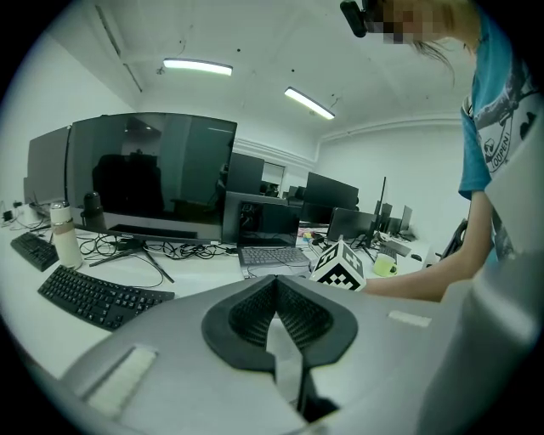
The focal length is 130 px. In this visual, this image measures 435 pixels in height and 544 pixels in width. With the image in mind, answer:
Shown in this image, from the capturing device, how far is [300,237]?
2.686 feet

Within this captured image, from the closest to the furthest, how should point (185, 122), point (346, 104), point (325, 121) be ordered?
1. point (185, 122)
2. point (346, 104)
3. point (325, 121)

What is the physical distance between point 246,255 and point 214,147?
407 mm

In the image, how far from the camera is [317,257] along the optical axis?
0.61m

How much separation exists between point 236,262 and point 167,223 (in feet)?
0.92

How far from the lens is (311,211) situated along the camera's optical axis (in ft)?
3.06

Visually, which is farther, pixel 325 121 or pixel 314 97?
pixel 325 121

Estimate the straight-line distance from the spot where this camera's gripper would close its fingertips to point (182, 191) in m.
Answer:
0.33

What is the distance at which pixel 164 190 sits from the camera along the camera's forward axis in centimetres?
27.7

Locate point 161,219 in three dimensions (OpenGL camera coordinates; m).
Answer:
(-0.318, -0.016, -0.292)

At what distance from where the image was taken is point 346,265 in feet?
0.52

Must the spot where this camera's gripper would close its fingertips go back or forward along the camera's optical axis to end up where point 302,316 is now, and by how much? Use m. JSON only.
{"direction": "back", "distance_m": 0.042}

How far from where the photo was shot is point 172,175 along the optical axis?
0.28 m

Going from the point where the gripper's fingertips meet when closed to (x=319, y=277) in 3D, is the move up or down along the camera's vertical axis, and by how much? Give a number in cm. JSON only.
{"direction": "down", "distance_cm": 4.0}

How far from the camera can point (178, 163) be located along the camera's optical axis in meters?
0.27

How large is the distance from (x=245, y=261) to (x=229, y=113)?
340.5cm

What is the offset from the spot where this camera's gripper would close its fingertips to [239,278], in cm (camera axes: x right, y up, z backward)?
(-12.1, -15.6, -27.3)

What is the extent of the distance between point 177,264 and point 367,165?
3.37 meters

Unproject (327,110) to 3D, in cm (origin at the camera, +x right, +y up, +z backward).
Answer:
(106.2, 205.4, -203.4)

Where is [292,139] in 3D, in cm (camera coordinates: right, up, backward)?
(51.7, 206.7, -325.9)

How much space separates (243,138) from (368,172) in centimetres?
293.3

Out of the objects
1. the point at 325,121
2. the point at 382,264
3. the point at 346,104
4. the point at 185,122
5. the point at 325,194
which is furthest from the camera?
the point at 325,121

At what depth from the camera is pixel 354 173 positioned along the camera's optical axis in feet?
8.67

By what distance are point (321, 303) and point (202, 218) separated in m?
0.36

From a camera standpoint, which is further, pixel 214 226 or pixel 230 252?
pixel 230 252

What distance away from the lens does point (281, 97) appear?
2.34 metres

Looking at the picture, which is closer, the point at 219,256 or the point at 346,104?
the point at 219,256
